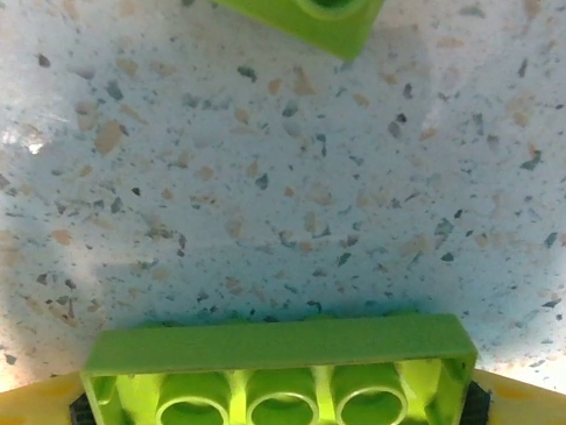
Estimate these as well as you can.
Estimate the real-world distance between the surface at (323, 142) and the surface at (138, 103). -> Approx. 1.1 inches
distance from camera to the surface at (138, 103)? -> Approx. 2.6 inches
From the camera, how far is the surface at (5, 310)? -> Approx. 3.2 inches
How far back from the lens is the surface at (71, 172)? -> Approx. 2.8 inches
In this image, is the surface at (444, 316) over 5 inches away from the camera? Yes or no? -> No
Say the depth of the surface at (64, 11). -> Approx. 2.4 inches
